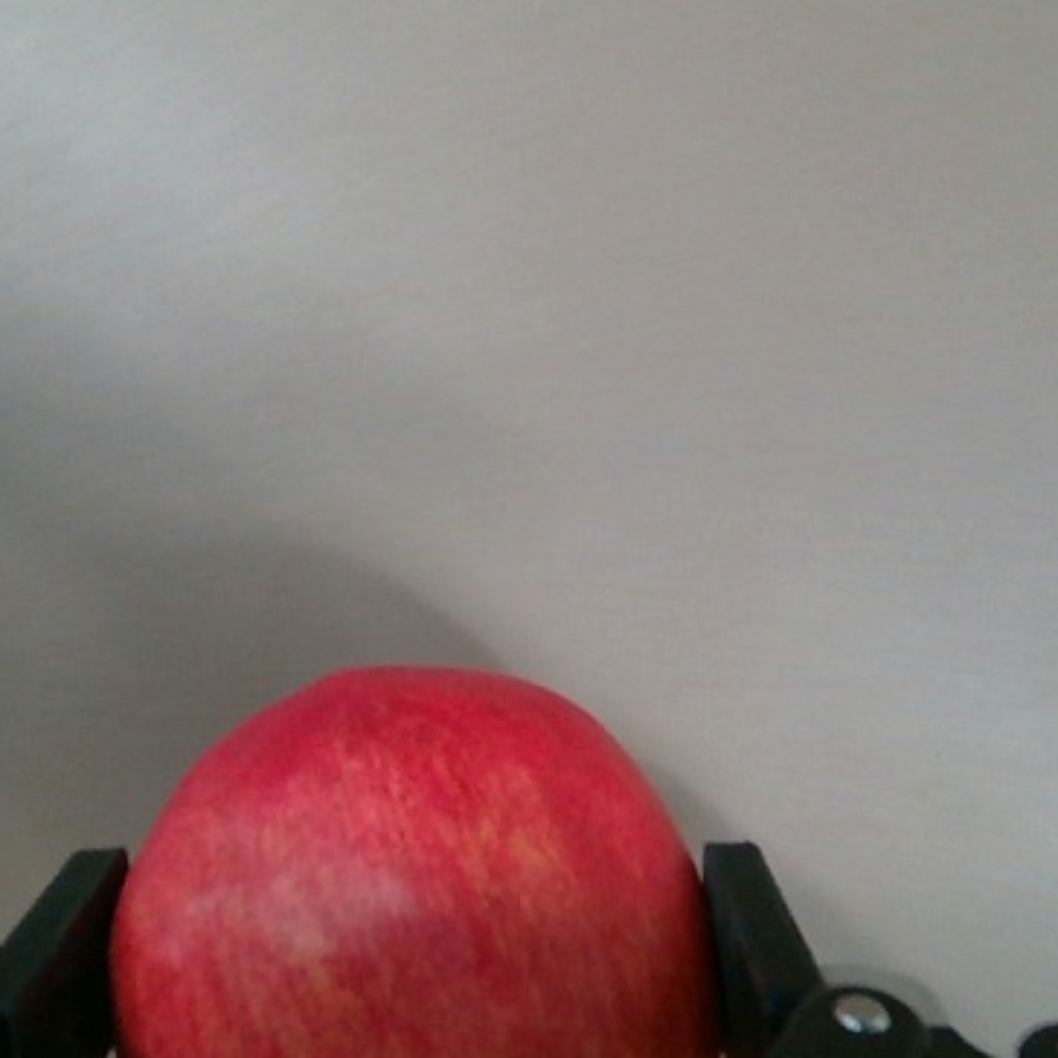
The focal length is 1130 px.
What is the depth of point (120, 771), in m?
0.20
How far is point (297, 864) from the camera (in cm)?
12.1
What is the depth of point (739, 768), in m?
0.20
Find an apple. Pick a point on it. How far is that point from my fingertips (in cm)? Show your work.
Where the fingertips would meet: at (418, 882), depth ≈ 16.4 cm
Apple: at (411, 940), depth ≈ 11.6 cm
Ahead = object depth - fingertip depth = 11.6 - 16.4 = -4.8 cm
Right of the fingertips ≈ 0.2 cm
Down from the fingertips ≈ -1.1 cm
Distance = √(ahead² + right² + down²) = √((-4.8)² + 0.2² + (-1.1)²) = 4.9 cm
